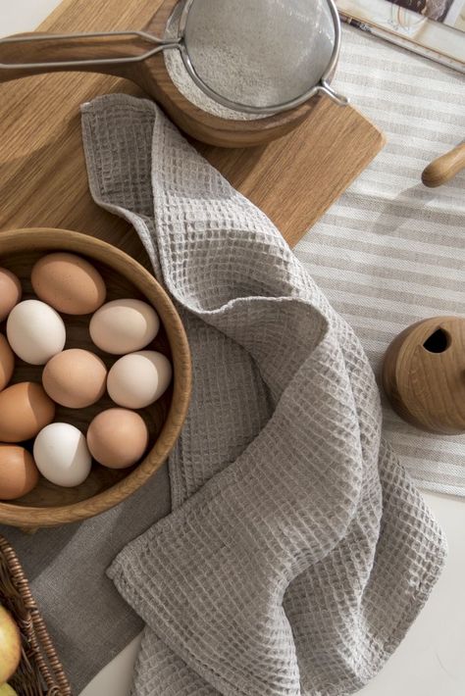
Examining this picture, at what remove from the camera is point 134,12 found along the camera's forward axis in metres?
0.67

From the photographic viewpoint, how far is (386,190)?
75 centimetres

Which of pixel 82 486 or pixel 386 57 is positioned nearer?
pixel 82 486

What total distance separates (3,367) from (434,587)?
19.1 inches

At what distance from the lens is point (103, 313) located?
1.96 ft

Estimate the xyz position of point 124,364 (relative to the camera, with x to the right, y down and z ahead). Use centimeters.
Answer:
(-9, 1, 60)

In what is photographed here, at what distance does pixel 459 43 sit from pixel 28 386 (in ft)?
1.81

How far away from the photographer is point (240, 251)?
64 centimetres

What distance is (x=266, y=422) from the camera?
2.28ft

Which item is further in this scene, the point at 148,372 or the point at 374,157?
the point at 374,157

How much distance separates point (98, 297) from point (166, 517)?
224 mm

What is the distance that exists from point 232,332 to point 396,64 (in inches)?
13.2

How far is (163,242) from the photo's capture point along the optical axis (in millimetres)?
624

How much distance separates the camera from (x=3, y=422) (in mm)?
582

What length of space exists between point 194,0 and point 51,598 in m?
0.54

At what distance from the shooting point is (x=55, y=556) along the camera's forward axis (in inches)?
27.0

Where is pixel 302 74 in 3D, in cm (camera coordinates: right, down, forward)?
(6, -22, 58)

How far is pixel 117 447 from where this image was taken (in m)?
0.57

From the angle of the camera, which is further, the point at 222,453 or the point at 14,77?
the point at 222,453

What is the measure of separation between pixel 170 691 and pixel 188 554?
0.43ft

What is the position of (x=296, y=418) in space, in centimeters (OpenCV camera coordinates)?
(6, 6, 65)
